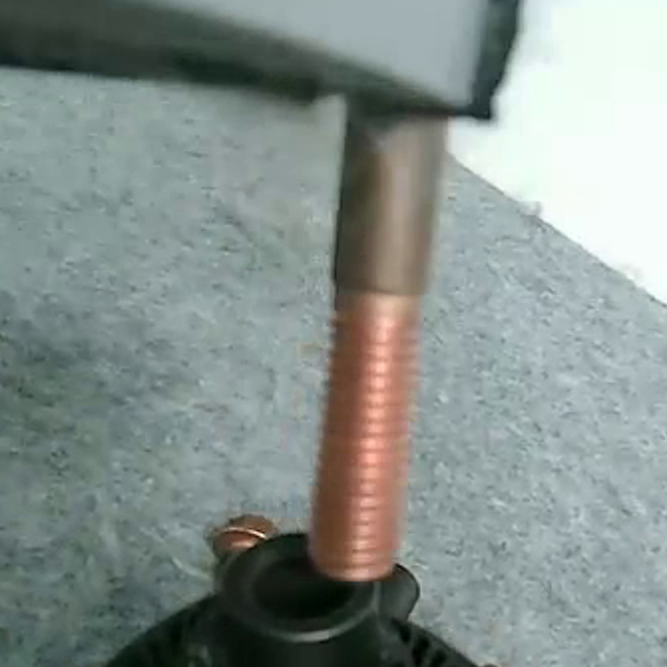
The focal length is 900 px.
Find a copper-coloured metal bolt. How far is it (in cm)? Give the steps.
Position in the image: (393, 156)
Edge pixels: (345, 580), (397, 117)
Size in pixels = √((397 - 345)² + (580 - 117)²) = 466 px
Physical size ≈ 4.5 cm
Depth = focal length × physical size / size in pixels = 900 × 4.5 / 466 = 8.7 cm
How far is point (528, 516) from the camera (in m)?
0.307
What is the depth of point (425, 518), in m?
0.291
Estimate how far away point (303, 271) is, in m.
0.373
